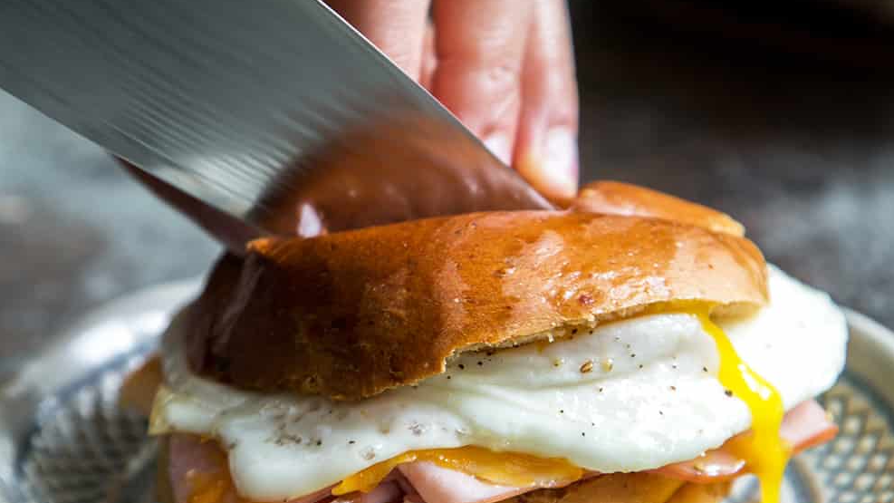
In this picture, how far from the camera is the golden brown bread crust at (450, 293)? Round it. Write numbers in words.

forty-two centimetres

Next: overall length of the fried egg at (522, 400). Round it. Write numbers in words.

twelve centimetres

Tell me how long the golden brown bread crust at (450, 293) is, end to end. Round it. Write numbers in words.

ten centimetres

